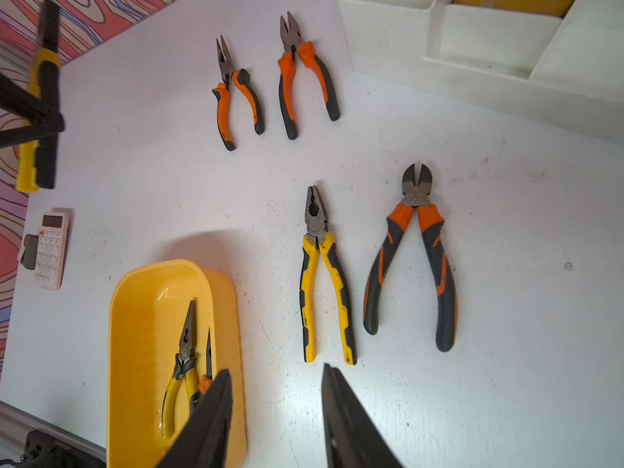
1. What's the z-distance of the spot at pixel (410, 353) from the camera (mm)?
Approximately 259 mm.
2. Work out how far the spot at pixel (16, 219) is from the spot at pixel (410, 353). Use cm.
Approximately 84.5 cm.
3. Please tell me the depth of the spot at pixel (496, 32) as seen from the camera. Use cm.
Approximately 23.0 cm.
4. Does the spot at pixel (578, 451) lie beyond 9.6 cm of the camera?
Yes.
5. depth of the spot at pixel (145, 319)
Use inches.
Approximately 13.7 in.
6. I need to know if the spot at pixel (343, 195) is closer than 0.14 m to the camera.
No.
